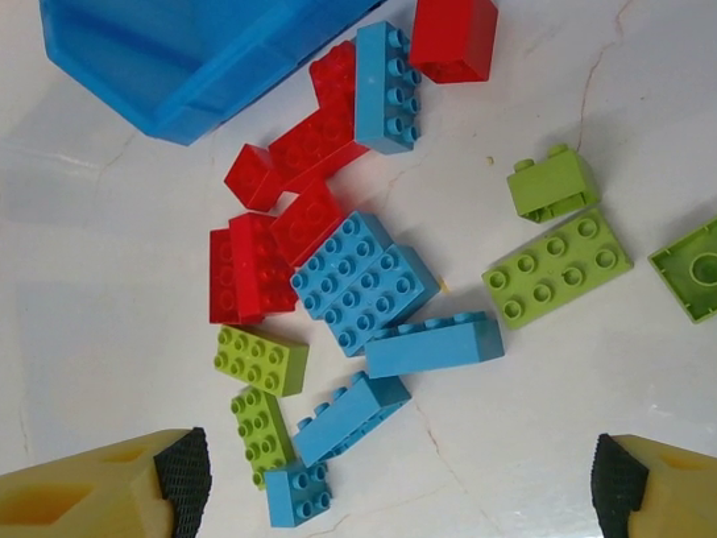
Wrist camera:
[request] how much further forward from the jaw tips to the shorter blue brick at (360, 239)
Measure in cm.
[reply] roughly 19.8 cm
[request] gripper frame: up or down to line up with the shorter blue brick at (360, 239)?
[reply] down
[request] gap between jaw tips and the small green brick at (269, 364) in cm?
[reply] roughly 24.1 cm
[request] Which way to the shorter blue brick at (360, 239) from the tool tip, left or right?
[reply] left
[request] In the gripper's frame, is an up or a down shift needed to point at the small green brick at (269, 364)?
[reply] down
